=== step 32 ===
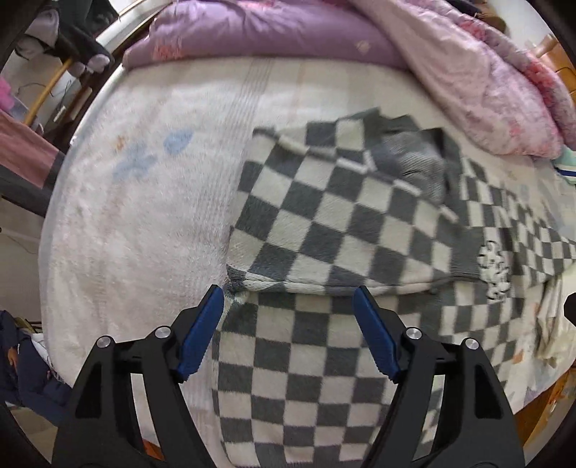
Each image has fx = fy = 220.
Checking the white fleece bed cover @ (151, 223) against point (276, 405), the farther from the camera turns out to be the white fleece bed cover @ (151, 223).
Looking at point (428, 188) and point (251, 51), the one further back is point (251, 51).
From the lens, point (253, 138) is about 31.2 cm away.
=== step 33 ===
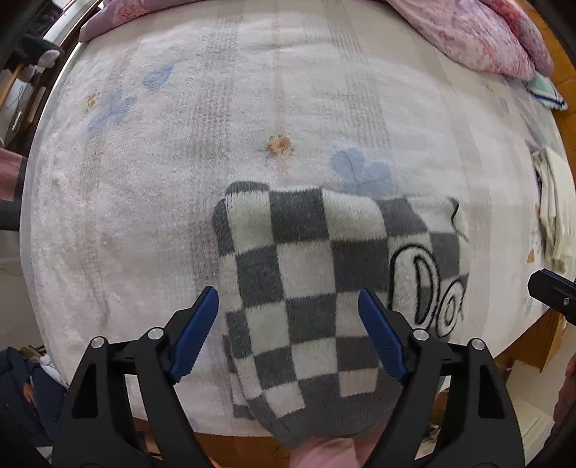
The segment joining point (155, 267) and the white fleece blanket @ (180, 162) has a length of 15.7 cm.
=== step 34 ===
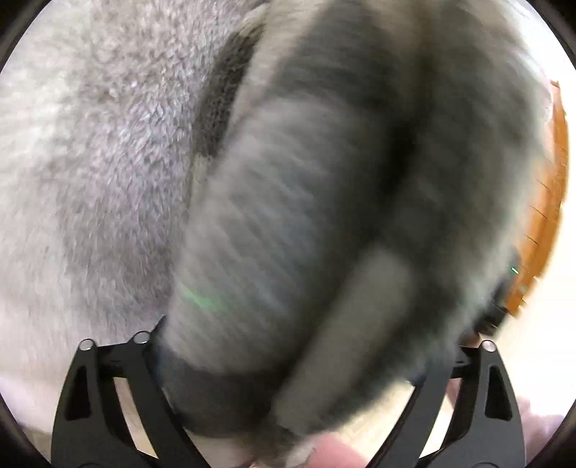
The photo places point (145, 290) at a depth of 11.4 cm.
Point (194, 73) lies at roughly 8.1 cm from the camera.
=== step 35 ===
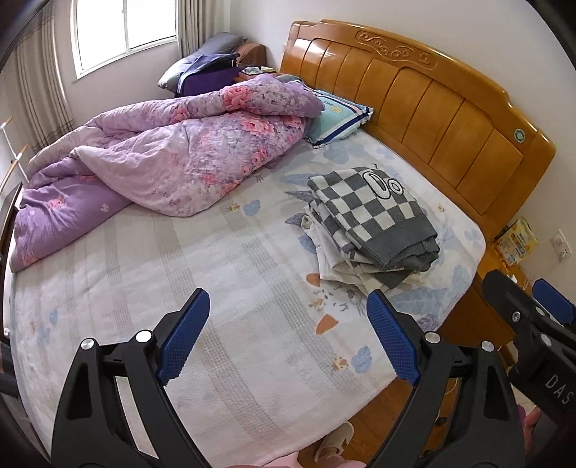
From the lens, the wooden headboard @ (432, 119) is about 73.5 cm away.
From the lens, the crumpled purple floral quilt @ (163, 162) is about 64.6 cm away.
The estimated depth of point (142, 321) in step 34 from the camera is 11.9 cm.
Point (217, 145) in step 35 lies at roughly 68.9 cm from the camera.
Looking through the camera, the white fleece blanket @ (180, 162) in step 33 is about 28.3 cm away.
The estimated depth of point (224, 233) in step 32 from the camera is 30.5 cm.
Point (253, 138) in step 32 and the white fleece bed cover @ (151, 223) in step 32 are 21.2 cm apart.
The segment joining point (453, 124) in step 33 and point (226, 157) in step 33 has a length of 42.0 cm.
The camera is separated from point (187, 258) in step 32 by 29.7 cm.
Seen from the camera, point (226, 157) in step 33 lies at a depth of 28.5 cm.
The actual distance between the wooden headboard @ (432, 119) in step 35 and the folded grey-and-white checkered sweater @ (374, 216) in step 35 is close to 64.9 cm.
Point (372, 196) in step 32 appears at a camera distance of 29.6 cm.
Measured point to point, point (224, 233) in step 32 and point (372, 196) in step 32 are 21.4 cm apart.
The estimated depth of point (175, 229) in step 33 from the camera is 28.1 cm.
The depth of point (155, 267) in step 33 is 28.0 cm.
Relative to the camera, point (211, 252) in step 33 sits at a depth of 28.4 cm.
